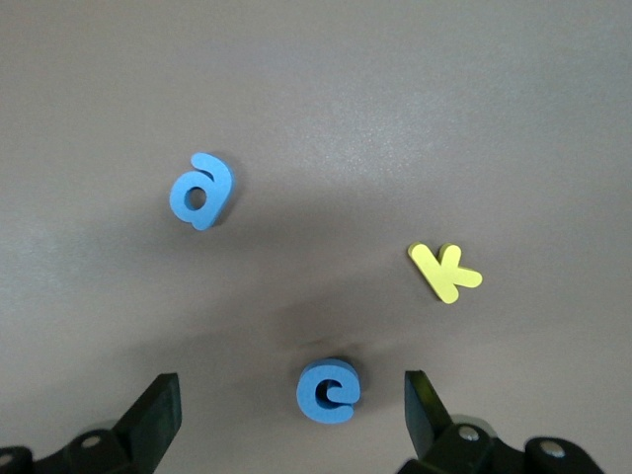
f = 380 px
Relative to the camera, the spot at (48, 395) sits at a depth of 194 mm.
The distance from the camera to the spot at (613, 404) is 198 mm.
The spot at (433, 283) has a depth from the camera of 181 mm.
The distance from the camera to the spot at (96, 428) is 196 mm.
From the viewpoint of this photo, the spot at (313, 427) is 198 mm away.
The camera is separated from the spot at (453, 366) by 194 mm.
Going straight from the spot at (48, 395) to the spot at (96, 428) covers 29 mm.
